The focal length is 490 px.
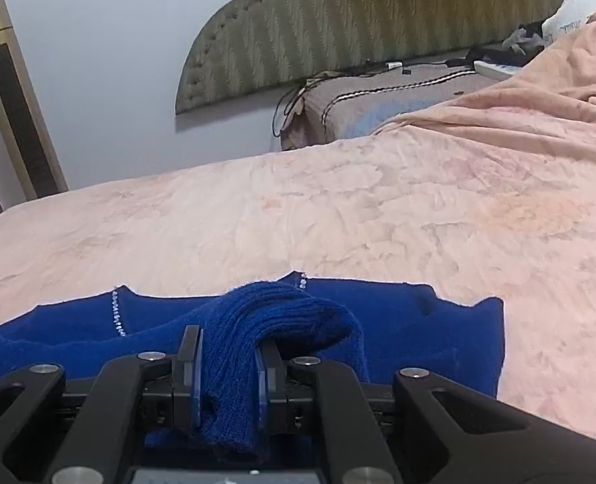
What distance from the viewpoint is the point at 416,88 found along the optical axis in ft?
3.829

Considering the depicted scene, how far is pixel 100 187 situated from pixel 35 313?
0.433 metres

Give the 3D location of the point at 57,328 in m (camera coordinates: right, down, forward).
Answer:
(-0.227, 0.086, 0.425)

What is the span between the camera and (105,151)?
154.1 centimetres

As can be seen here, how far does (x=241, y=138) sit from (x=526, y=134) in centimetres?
113.7

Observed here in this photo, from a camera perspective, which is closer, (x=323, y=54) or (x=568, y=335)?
(x=568, y=335)

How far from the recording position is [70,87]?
143.2 centimetres

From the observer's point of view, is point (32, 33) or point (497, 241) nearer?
point (497, 241)

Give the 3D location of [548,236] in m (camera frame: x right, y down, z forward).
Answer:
(0.228, -0.003, 0.405)

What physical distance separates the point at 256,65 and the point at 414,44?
528 millimetres

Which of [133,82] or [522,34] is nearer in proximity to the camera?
[522,34]

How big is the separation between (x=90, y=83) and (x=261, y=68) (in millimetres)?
561

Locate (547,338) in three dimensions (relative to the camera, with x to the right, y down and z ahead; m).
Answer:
(0.174, 0.067, 0.305)

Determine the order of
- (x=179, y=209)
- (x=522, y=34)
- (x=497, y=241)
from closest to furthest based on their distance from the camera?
(x=497, y=241), (x=179, y=209), (x=522, y=34)

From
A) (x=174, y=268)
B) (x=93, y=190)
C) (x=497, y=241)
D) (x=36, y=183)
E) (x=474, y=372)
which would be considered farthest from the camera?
(x=36, y=183)

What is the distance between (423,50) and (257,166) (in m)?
1.042

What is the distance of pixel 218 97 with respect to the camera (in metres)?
1.486

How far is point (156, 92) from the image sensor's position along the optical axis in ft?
4.866

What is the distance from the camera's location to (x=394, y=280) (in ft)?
1.348

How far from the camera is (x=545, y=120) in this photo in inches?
22.54

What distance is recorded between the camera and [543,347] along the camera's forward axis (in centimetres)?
29.9

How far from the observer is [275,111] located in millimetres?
1552

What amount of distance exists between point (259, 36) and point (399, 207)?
1094 millimetres
